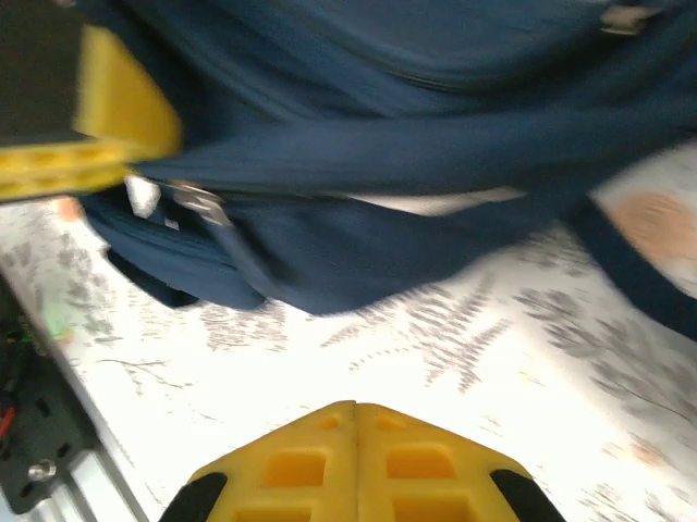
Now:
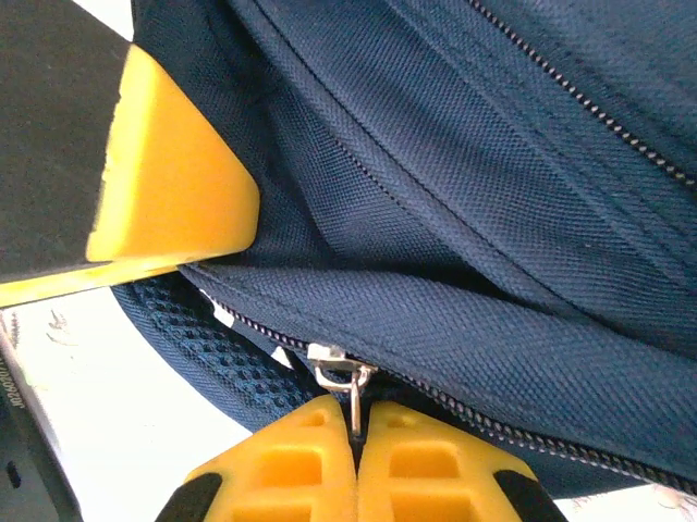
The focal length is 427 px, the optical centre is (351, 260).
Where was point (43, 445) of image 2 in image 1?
[65, 384]
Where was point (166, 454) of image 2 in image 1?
[166, 383]
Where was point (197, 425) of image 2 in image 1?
[191, 359]
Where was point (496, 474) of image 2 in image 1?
on the gripper
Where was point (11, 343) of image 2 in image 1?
[36, 307]
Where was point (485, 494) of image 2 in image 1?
on the gripper
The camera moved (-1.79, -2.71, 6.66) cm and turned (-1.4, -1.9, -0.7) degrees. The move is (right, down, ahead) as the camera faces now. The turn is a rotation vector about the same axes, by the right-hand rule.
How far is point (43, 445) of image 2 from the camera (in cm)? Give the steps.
Same point in image 1: (65, 384)
Lens distortion: small
Without the rotation = (65, 384) rotated by (1.4, 1.9, 0.7) degrees = (85, 367)
Shift in y = 367 − 445 = -78 px
Pixels from centre = 367 − 260 = 107 px
Depth = (focal length × move down − pixels from centre × move ahead) / shift = (427 × (-2.71) − 107 × 6.66) / (-78) = (-1157.17 − 712.62) / (-78) = -1869.79 / (-78) = 24.0 cm
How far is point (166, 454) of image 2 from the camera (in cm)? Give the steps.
Same point in image 1: (166, 383)
Lens distortion: small
Without the rotation = (166, 383) rotated by (1.4, 1.9, 0.7) degrees = (182, 368)
Shift in y = 368 − 454 = -86 px
Pixels from centre = 368 − 260 = 108 px
Depth = (focal length × move down − pixels from centre × move ahead) / shift = (427 × (-2.71) − 108 × 6.66) / (-86) = (-1157.17 − 719.28) / (-86) = -1876.45 / (-86) = 21.8 cm
